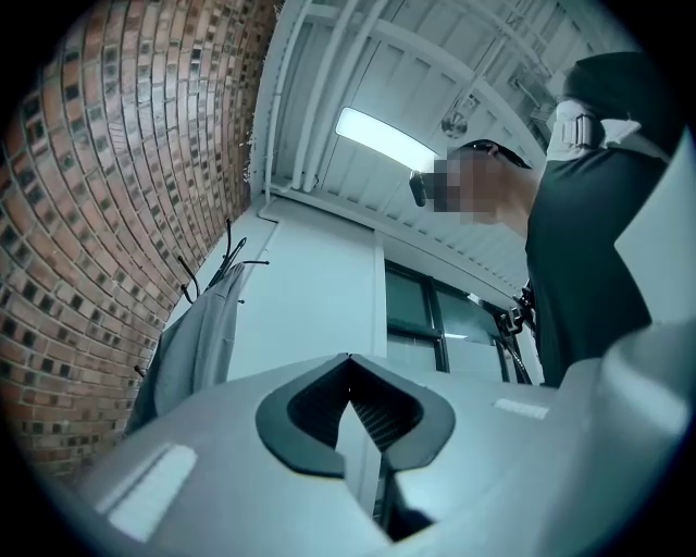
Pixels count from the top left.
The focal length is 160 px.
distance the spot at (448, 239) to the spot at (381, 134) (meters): 1.68
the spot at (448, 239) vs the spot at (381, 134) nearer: spot at (381, 134)
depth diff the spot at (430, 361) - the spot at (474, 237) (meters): -0.32
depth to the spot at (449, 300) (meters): 2.28
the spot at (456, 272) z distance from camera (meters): 2.17
